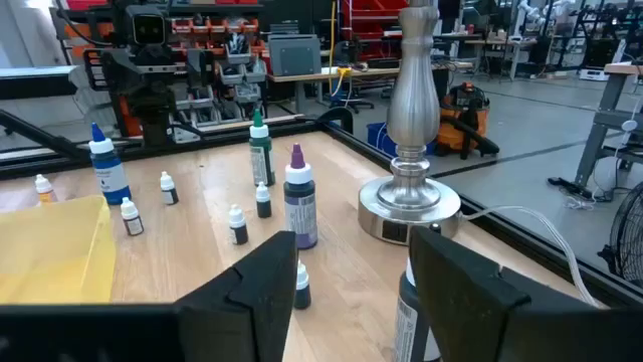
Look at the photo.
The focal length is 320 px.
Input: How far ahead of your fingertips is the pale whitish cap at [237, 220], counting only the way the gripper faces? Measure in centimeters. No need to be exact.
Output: around 24 cm
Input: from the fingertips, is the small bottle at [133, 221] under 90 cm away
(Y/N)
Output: Y
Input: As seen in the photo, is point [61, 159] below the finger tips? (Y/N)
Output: N
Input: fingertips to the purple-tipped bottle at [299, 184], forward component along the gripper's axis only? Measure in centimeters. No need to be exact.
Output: around 22 cm
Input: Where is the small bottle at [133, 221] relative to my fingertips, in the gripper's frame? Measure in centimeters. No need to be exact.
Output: 25 cm left, 13 cm down and 26 cm forward
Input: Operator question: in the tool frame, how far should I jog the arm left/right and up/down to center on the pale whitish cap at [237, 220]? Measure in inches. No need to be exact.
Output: 4 in left and 5 in down
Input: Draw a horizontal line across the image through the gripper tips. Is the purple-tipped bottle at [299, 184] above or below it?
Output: above
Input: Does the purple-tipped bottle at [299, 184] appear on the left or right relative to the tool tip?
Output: left
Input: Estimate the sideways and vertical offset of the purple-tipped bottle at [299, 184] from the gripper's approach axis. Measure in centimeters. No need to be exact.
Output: 4 cm left and 7 cm down
